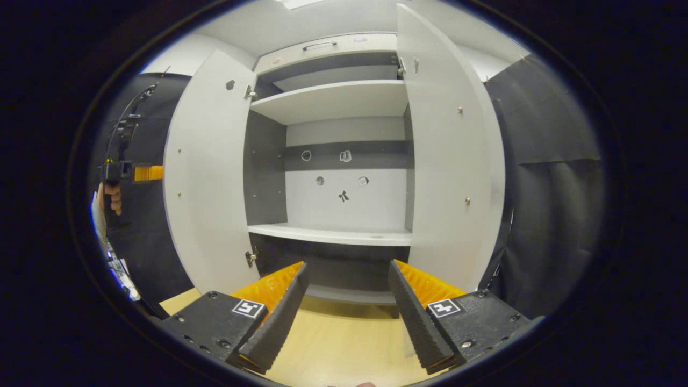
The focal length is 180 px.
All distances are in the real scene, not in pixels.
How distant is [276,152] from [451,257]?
637 millimetres

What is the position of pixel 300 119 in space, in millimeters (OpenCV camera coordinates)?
(-172, -340, 582)

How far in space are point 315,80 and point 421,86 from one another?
48.1 centimetres

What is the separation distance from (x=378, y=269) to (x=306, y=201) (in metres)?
0.399

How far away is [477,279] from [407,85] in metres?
0.418

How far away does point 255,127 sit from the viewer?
18.13 inches

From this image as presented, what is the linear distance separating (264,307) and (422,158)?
12.00 inches

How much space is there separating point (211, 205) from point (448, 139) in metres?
0.478

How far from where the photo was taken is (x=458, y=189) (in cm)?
14.1

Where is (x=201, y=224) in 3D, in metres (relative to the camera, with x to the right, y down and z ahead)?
(-0.333, 0.072, 0.292)

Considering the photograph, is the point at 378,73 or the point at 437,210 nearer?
the point at 437,210

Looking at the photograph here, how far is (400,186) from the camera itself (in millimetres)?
581

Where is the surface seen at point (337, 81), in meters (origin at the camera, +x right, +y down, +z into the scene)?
(-0.028, -0.498, 0.513)

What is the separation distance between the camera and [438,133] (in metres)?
0.182

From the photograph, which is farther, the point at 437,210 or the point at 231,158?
the point at 231,158

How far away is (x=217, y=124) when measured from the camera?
1.011 feet

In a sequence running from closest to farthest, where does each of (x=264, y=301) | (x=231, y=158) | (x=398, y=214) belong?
(x=264, y=301), (x=231, y=158), (x=398, y=214)

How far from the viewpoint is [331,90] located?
0.369 m

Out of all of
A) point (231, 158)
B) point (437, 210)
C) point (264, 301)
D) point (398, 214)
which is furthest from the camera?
point (398, 214)

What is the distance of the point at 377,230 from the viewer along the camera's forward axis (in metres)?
0.530

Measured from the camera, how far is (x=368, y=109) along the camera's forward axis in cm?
50.3

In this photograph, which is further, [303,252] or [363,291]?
[303,252]

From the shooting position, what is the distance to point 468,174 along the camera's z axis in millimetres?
118
